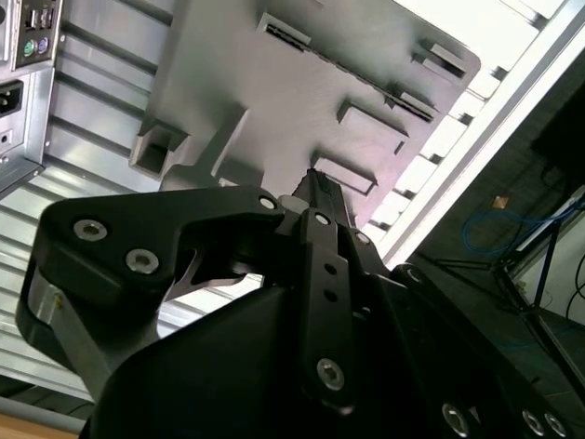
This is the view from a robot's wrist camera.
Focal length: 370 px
the surface at column 330, row 257 distance from lens = 4.0 in
measured depth of the surface at column 231, row 80 = 11.1 in
the surface at column 578, row 113 observed depth = 41.4 in
distance to the surface at column 360, row 191 minus distance to the surface at column 477, row 428 = 9.9 in
the surface at column 243, row 53 distance to camera = 10.7 in
direct distance the surface at column 231, row 80–the surface at column 360, row 191 = 5.5 in
viewer distance to the surface at column 330, row 102 = 11.4 in
